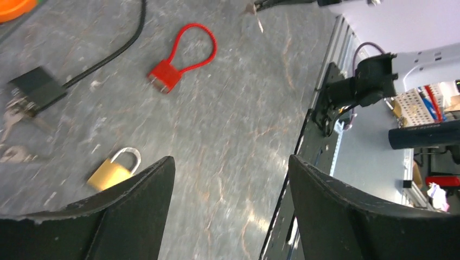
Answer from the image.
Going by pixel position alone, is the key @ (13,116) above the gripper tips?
Yes.
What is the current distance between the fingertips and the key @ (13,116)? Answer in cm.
About 21.9 cm.
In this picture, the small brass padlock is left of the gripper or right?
Left for the small brass padlock.
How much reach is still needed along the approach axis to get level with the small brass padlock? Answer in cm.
Looks like 4.4 cm.
